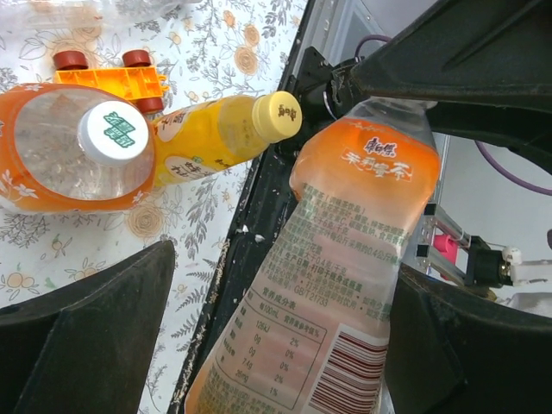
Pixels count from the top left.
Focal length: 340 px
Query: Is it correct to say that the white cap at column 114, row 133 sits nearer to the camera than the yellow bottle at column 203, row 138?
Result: yes
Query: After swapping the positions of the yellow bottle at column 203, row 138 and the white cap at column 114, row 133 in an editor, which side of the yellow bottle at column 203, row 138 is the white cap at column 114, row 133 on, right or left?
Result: right
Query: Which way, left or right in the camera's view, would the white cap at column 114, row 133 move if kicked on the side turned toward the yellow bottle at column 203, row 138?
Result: left
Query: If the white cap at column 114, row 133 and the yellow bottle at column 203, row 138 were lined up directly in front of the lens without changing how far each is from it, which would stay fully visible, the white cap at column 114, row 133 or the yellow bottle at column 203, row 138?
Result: the white cap
